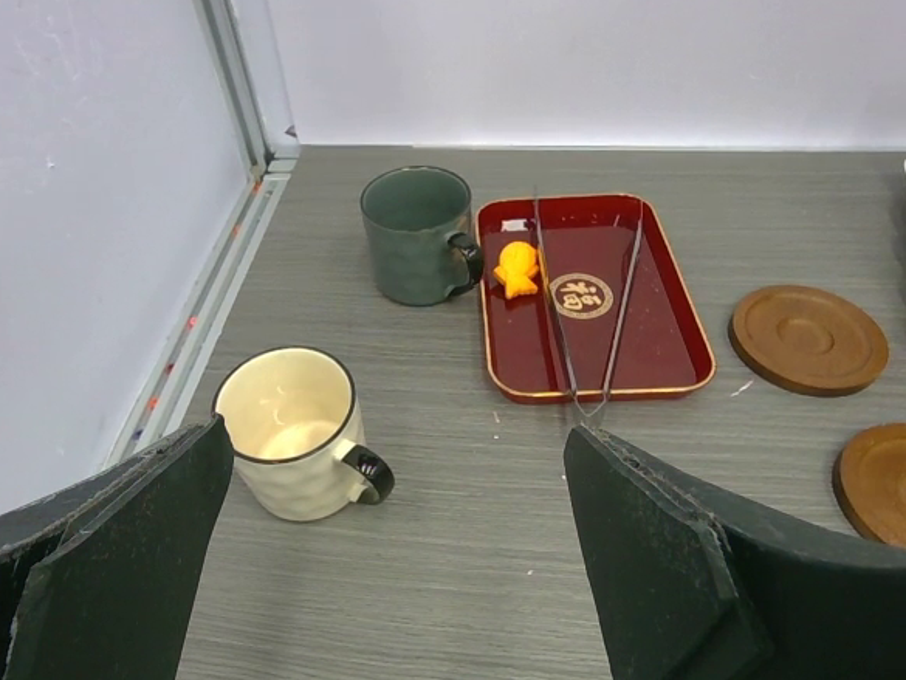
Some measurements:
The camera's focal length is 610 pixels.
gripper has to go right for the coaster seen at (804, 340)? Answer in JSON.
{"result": true}
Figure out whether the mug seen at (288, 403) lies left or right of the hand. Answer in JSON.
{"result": "left"}
